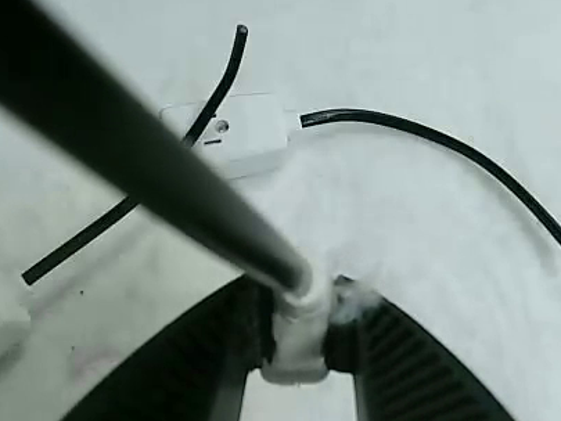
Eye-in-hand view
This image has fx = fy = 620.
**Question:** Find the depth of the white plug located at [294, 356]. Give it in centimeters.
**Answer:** 12.2 centimetres

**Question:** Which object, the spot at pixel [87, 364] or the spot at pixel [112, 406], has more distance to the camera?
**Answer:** the spot at pixel [87, 364]

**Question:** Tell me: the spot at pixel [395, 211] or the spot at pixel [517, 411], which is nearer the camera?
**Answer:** the spot at pixel [517, 411]

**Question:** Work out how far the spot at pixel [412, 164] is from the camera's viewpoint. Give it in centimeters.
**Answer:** 26.0 centimetres

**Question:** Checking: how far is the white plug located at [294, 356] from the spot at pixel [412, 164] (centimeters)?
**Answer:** 15.5 centimetres

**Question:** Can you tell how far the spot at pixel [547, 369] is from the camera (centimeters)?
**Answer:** 22.1 centimetres

